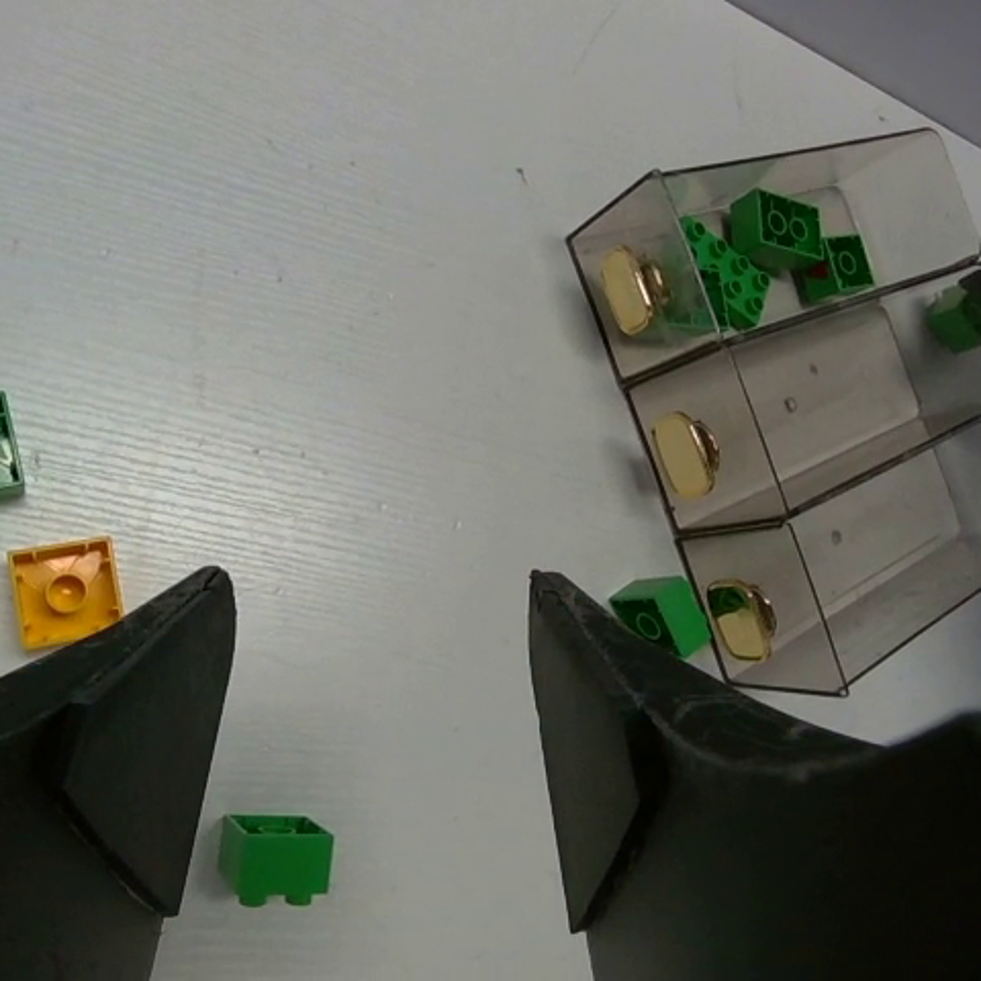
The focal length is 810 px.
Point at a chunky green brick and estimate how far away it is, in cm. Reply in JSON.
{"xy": [661, 612], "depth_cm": 34.5}
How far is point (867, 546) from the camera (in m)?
0.45
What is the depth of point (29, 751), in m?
0.07
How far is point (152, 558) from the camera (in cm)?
29.1
